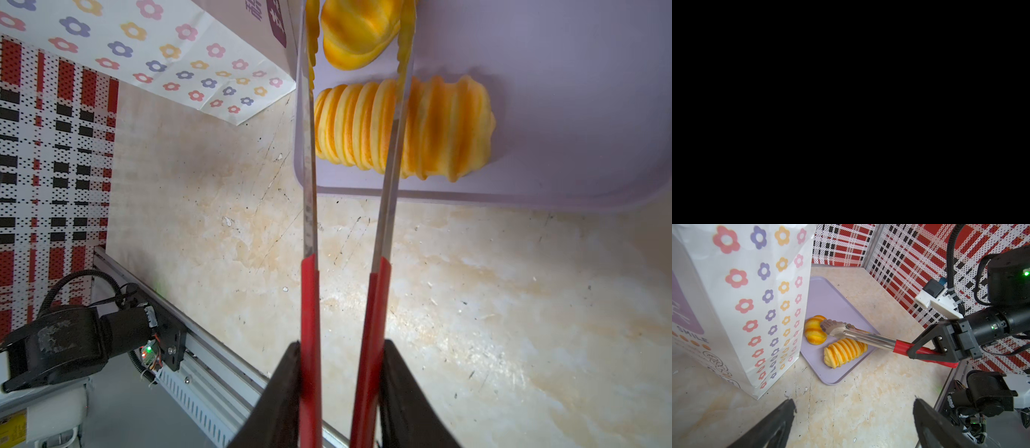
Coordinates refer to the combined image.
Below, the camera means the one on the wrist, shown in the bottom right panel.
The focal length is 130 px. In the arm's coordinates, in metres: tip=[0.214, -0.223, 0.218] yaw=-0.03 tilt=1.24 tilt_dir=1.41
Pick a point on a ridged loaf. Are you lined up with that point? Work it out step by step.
Ridged loaf: at (844, 352)
Going straight down, the gripper lands at: (813, 439)
Gap right in the image: about 0.040 m
Gap up in the image: about 0.163 m
Image right, in the arm's axes = (cos(yaw), sin(yaw)) = (cos(-0.03), sin(-0.03)) = (1.000, -0.030)
Image up, in the arm's axes = (-sin(yaw), cos(yaw)) = (0.030, 1.000)
Move = gap right * image right + gap up * image up = 0.040 * (1.000, -0.030) + 0.163 * (0.030, 1.000) = (0.045, 0.162) m
Target = tip + move = (0.214, -0.223) + (0.045, 0.162) = (0.259, -0.061) m
Distance to move = sqrt(0.045^2 + 0.162^2) = 0.168 m
Lined up (within 0.02 m)? 0.168 >= 0.02, so no
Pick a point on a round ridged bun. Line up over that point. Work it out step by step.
Round ridged bun: at (815, 332)
Going straight down, the gripper lands at: (813, 439)
Gap right in the image: about -0.042 m
Gap up in the image: about 0.205 m
Image right, in the arm's axes = (cos(yaw), sin(yaw)) = (cos(-0.03), sin(-0.03)) = (1.000, -0.030)
Image up, in the arm's axes = (-sin(yaw), cos(yaw)) = (0.030, 1.000)
Move = gap right * image right + gap up * image up = -0.042 * (1.000, -0.030) + 0.205 * (0.030, 1.000) = (-0.036, 0.206) m
Target = tip + move = (0.214, -0.223) + (-0.036, 0.206) = (0.178, -0.017) m
Distance to move = sqrt((-0.036)^2 + 0.206^2) = 0.209 m
Lined up before the move (within 0.02 m)? 0.209 >= 0.02, so no
